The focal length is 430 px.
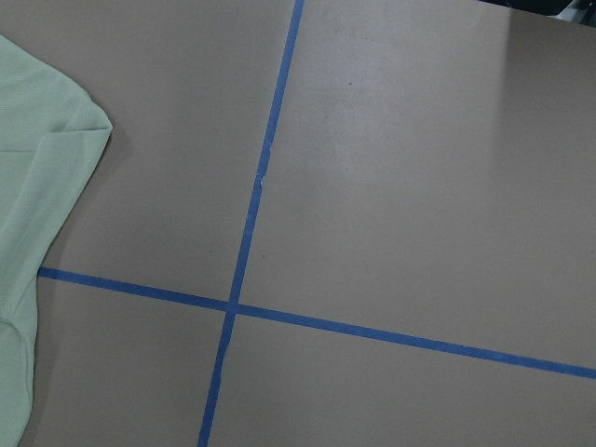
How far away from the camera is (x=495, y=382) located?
44.4cm

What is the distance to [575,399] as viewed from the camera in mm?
447

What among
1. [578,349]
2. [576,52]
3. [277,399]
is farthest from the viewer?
[576,52]

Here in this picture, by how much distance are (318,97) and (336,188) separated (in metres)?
0.105

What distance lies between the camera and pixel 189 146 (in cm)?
45.9

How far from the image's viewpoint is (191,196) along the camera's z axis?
45.1 cm

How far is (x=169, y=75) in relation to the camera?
1.539 feet

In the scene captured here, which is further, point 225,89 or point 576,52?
point 576,52

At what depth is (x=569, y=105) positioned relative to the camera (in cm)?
49.5

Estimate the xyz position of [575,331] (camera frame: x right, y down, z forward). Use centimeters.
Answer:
(29.4, 11.6, 45.7)

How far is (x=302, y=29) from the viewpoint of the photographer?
1.600 ft

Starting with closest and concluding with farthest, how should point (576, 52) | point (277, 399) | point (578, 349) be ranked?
point (277, 399) < point (578, 349) < point (576, 52)

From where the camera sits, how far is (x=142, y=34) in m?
0.474

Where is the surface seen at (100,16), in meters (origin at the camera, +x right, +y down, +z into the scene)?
(-0.220, -0.227, 0.474)

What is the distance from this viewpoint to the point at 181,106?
465 millimetres

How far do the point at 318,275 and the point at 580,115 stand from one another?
355 mm

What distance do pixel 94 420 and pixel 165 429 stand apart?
0.223ft

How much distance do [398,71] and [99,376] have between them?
1.474ft

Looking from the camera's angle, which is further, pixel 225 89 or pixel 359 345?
pixel 225 89

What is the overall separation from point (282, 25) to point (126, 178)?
0.242m

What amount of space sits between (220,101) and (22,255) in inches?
9.99

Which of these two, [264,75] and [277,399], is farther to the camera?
[264,75]

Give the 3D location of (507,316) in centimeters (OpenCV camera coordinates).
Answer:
(22.1, 9.9, 45.5)
